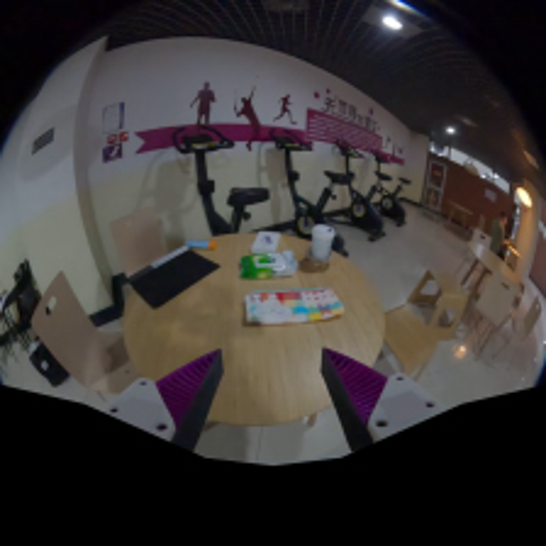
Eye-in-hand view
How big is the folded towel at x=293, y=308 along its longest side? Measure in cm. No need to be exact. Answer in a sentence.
The length of the folded towel at x=293, y=308 is about 30cm.
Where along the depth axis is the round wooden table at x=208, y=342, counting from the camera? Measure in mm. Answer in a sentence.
The depth of the round wooden table at x=208, y=342 is 527mm.
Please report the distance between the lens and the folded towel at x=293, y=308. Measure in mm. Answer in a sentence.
The distance from the camera to the folded towel at x=293, y=308 is 631mm.
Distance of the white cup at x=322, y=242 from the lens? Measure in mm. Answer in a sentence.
The range from the camera to the white cup at x=322, y=242 is 795mm.
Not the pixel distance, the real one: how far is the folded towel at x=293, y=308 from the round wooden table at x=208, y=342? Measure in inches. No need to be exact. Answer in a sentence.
The direct distance between the folded towel at x=293, y=308 and the round wooden table at x=208, y=342 works out to 11in.
